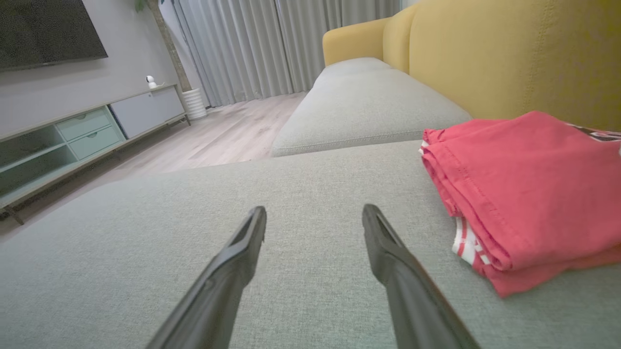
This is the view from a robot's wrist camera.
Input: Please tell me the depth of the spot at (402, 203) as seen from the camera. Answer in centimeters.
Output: 25.9
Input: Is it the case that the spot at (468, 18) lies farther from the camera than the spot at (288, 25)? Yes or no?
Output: No.
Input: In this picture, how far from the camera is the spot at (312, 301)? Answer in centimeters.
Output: 18.8
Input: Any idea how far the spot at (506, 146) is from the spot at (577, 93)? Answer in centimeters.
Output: 40.9
